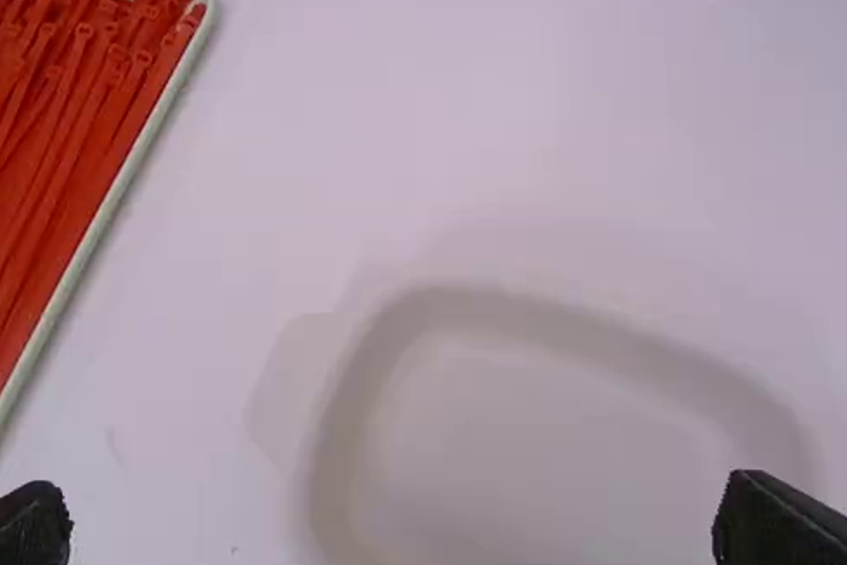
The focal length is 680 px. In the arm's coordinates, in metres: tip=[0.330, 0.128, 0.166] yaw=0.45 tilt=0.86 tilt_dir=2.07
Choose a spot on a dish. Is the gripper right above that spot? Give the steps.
Dish: at (529, 448)
Spot straight below the gripper: (430, 543)
Error right in the image ≈ 0.043 m
Error up in the image ≈ 0.037 m
Image right, in the arm's axes = (cos(yaw), sin(yaw)) = (cos(0.45), sin(0.45)) = (0.900, 0.435)
Image up, in the arm's axes = (-sin(yaw), cos(yaw)) = (-0.435, 0.900)
Move = error right * image right + error up * image up = 0.043 * (0.900, 0.435) + 0.037 * (-0.435, 0.900) = (0.023, 0.052) m
New position = tip + move = (0.330, 0.128) + (0.023, 0.052) = (0.353, 0.180) m
Distance to move = sqrt(0.023^2 + 0.052^2) = 0.057 m
Lined up (within 0.02 m)? 0.057 >= 0.02, so no
